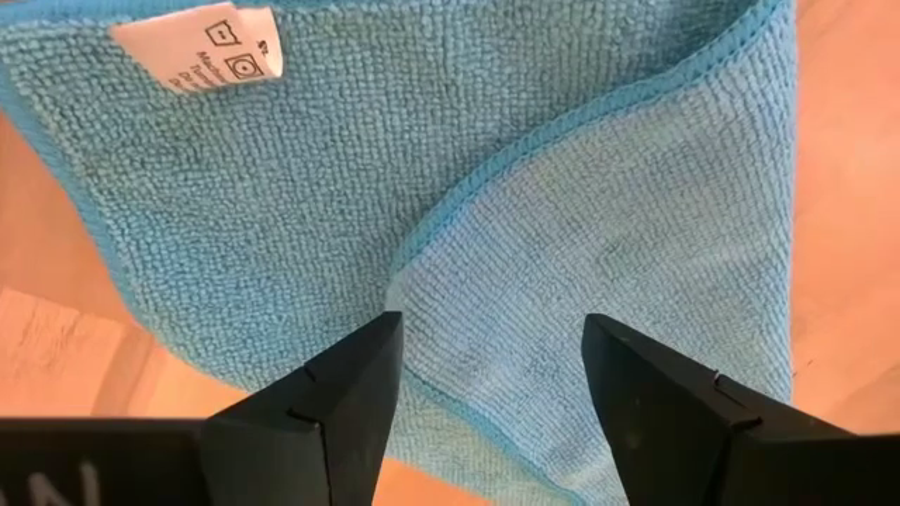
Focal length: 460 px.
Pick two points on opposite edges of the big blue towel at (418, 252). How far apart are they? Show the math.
Actual span ≈ 17.3 cm
Opposite edges: (103, 252), (788, 252)
Apparent span = 788 - 103 = 685 px
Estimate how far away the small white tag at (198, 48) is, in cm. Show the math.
Actual span ≈ 2.6 cm
Opposite edges: (136, 60), (277, 34)
Apparent span = √((277 - 136)² + (60 - 34)²) = 143 px
Distance = focal length · actual span / apparent span = 460 · 2.6 / 143 = 8.4 cm
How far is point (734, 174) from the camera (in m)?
0.11
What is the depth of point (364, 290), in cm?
12.3
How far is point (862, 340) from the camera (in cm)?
16.0
